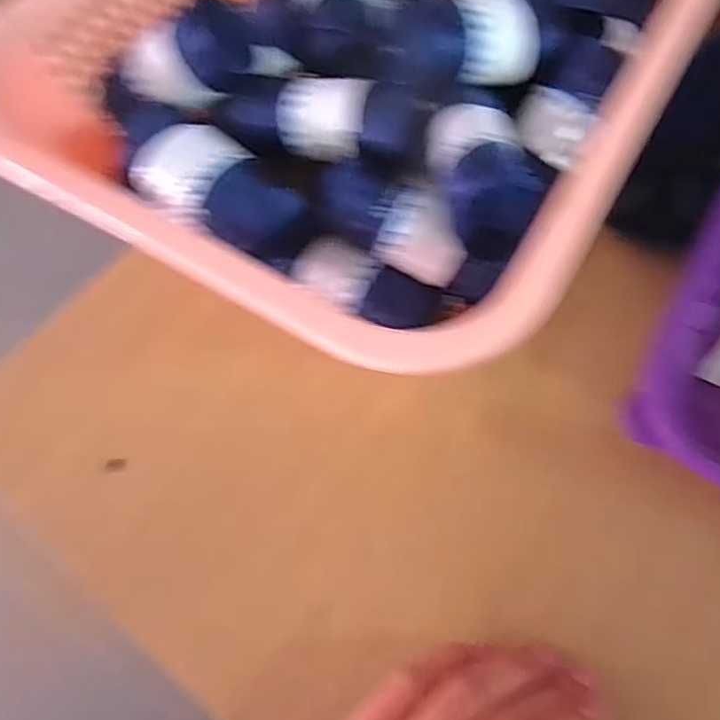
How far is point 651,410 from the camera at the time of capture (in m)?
0.263

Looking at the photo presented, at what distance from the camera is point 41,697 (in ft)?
4.509

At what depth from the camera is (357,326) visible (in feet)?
0.738

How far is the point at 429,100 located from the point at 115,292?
0.199 m

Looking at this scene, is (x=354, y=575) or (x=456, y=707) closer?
(x=456, y=707)

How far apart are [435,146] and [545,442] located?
15.7cm

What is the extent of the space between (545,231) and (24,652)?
1470 mm

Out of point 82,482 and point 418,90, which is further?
point 82,482

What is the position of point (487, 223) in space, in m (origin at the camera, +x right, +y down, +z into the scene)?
(0.054, -0.057, 0.239)

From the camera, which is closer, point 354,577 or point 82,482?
point 354,577

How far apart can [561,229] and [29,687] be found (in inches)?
59.50

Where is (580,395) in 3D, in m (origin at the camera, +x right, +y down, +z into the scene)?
(0.116, 0.018, 0.298)

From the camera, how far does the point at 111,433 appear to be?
1.106 ft

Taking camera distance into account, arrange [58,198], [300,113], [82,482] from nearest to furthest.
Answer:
[58,198] < [300,113] < [82,482]

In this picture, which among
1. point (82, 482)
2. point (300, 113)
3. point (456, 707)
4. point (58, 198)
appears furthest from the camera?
point (82, 482)

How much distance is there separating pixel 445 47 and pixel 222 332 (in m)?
0.186

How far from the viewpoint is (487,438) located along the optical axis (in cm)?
30.3

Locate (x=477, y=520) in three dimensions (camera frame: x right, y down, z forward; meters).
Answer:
(0.061, 0.079, 0.297)

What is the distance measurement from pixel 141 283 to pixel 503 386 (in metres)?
0.204

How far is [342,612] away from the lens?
290 millimetres

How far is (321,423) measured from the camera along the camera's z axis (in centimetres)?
31.8

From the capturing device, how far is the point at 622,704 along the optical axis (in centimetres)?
26.1

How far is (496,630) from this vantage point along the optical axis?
0.283 meters
